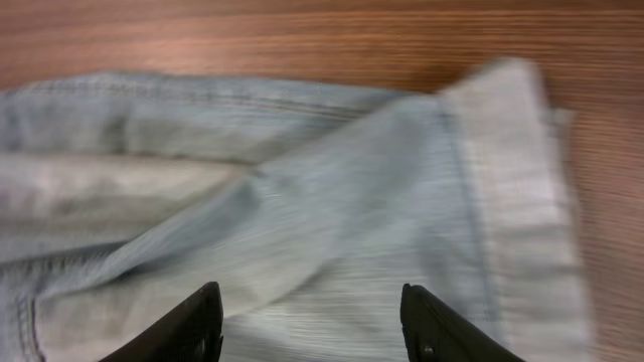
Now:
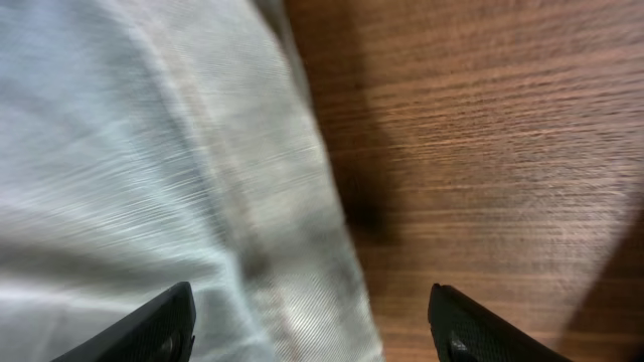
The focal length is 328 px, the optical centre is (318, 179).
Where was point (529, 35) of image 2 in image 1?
[612, 334]
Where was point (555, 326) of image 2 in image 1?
out of view
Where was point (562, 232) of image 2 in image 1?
out of view
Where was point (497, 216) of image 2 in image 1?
out of view
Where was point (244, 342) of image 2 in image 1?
out of view
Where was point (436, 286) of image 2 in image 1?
on the gripper
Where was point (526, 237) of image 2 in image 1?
out of view
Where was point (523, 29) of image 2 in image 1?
[610, 330]
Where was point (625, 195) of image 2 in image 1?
out of view
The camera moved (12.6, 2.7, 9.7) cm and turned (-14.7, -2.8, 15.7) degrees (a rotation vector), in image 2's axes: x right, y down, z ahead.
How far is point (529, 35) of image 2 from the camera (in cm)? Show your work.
In image 1: (612, 334)
Lens distortion: small
Corrected for the turn = (612, 334) rotated by (14.7, 2.8, -15.7) degrees = (645, 162)
Disparity in y = 162 - 35 = 127 px
Pixels from centre = 162 - 179 = -17 px
Depth = (focal length * move down - pixels from centre * move ahead) / disparity = (328 * 2.7 - (-17) * 9.7) / 127 = (885.6 - (-164.9)) / 127 = 1050.5 / 127 = 8.3 cm
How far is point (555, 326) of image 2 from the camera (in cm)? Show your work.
In image 1: out of view, so can't triangulate
Depth by eye ~ 11.5 cm
